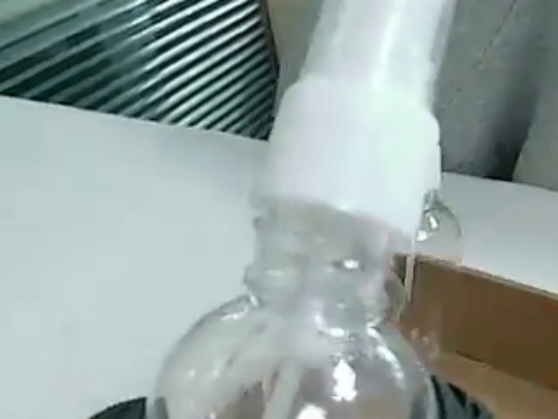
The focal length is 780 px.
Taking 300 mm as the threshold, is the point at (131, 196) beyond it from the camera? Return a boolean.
true
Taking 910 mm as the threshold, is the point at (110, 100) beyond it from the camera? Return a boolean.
true
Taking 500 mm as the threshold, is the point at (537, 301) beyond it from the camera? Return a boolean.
false
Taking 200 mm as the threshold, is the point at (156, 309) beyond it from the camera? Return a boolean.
true
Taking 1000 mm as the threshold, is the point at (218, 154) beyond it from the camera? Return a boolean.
false
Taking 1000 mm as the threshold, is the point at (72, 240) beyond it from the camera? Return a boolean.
false
